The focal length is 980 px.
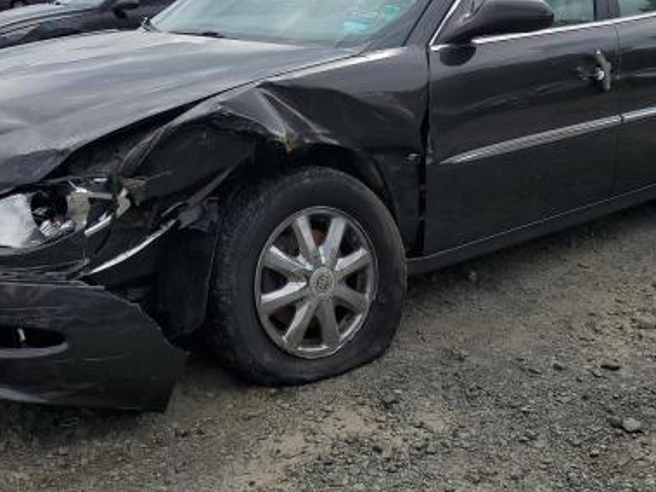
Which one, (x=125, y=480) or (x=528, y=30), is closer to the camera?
(x=125, y=480)

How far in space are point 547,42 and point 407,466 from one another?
191 centimetres

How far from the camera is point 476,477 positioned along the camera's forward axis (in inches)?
107

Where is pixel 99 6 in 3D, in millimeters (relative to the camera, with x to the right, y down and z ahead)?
(-2456, -2576, 10316)

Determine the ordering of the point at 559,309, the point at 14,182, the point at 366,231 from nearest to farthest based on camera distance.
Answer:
the point at 14,182
the point at 366,231
the point at 559,309

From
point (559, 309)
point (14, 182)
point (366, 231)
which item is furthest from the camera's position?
point (559, 309)

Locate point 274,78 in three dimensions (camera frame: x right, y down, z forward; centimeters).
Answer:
(-17, -52, 305)

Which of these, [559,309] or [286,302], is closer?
[286,302]

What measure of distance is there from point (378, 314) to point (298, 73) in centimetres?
85

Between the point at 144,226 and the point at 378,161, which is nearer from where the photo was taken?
the point at 144,226

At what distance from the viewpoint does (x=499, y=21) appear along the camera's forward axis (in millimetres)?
3427

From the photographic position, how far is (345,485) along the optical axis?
8.73ft

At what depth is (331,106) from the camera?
3136 millimetres

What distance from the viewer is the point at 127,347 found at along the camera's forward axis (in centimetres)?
269

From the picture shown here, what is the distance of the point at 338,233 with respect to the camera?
315cm

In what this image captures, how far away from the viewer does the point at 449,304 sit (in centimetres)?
398

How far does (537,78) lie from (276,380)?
1.59m

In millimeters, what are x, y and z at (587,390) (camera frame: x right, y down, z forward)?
(828, 459, 3231)

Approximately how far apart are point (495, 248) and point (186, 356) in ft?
4.97

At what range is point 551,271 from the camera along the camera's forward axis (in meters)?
4.37

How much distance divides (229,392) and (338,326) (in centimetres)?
41

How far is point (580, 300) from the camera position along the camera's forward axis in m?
4.03

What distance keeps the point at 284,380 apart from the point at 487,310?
1.11 m
